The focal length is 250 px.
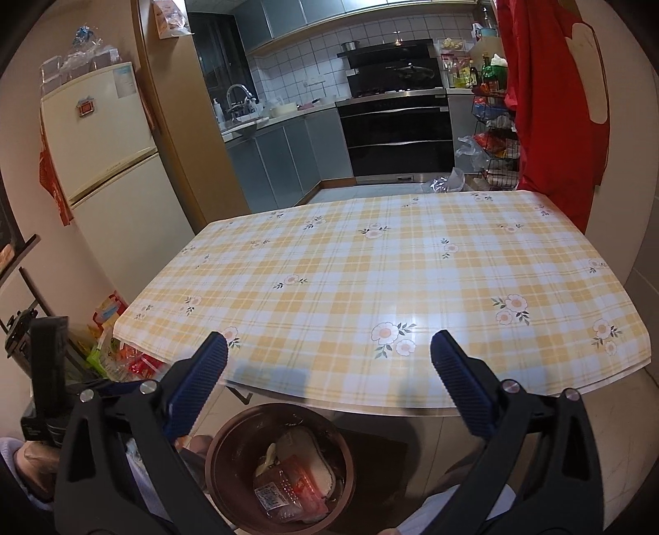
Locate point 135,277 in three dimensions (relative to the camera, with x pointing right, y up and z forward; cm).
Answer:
(-79.9, -5.5, 81.4)

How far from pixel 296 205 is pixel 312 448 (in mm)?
1796

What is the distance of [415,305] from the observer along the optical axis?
1.203 ft

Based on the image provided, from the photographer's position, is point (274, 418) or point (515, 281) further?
point (274, 418)

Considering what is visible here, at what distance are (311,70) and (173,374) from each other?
9.529ft

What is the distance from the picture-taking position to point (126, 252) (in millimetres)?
769

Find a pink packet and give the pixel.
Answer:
[297,489]

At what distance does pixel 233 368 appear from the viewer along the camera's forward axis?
34.7 cm

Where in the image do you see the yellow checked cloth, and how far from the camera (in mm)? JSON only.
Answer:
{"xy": [412, 268], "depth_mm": 436}

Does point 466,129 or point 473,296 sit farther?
point 466,129

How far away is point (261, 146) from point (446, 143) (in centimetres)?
139.6

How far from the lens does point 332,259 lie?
517 mm

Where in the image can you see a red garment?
(547, 103)

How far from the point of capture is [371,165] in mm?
2066

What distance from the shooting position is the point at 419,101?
1.556m

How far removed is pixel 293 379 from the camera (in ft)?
1.032

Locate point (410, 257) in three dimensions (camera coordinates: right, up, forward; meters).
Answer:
(0.151, 0.011, 0.460)

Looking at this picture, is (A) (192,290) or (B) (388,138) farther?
(B) (388,138)

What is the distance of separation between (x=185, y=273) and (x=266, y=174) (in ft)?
3.777

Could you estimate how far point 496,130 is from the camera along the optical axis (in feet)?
3.478
